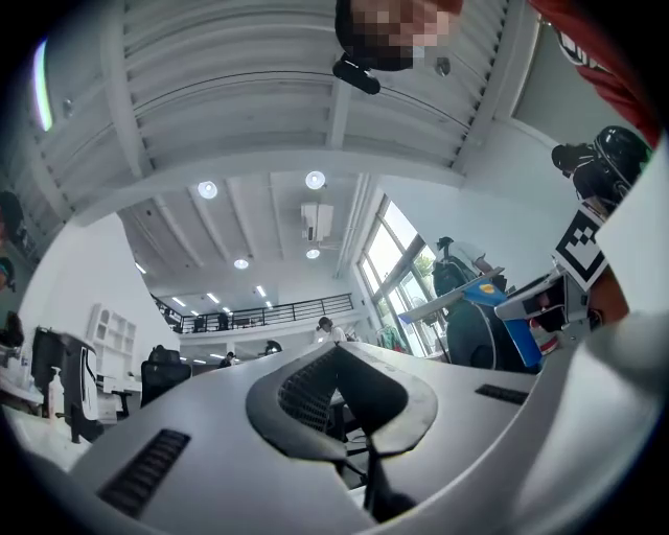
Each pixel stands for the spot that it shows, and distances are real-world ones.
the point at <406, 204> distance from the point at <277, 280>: 5.91 m
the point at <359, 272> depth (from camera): 6.74 m
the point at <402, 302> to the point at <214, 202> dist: 6.88 m
